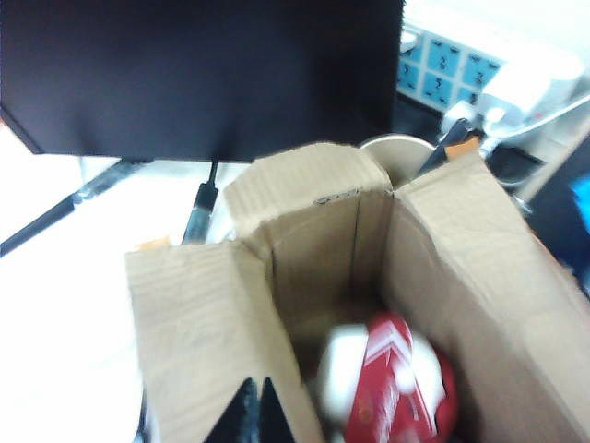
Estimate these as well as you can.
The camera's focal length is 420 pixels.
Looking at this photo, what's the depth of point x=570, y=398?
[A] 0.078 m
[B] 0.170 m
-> [B] 0.170 m
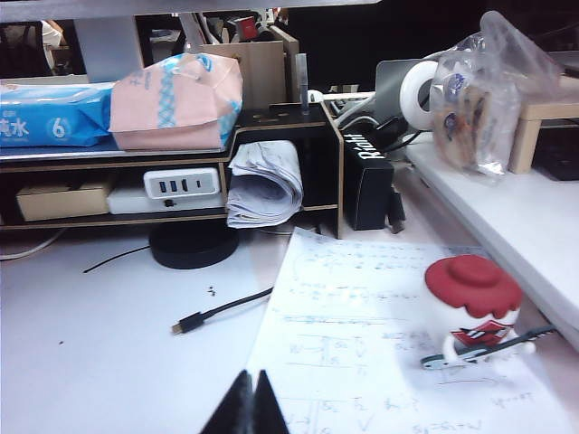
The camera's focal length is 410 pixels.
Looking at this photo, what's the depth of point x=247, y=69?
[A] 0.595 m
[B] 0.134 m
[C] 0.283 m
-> [A] 0.595 m
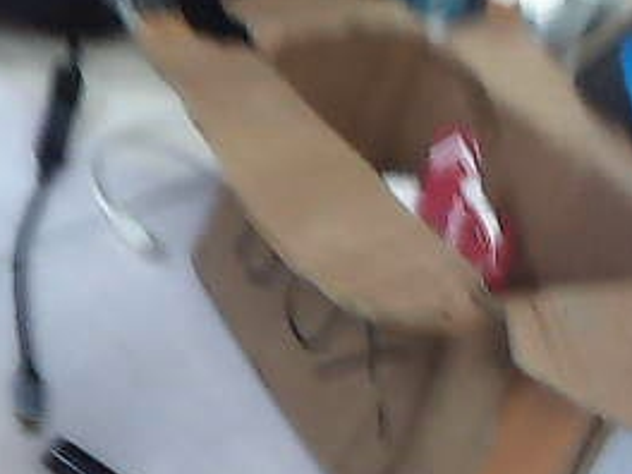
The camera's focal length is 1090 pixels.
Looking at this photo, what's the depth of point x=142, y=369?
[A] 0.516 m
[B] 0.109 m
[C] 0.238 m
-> [A] 0.516 m
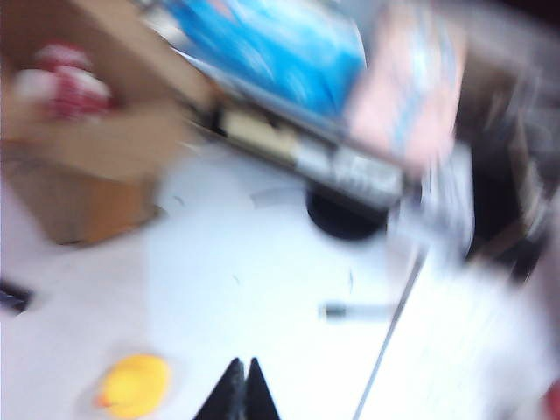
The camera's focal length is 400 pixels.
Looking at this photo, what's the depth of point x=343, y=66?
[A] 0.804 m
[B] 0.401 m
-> [B] 0.401 m
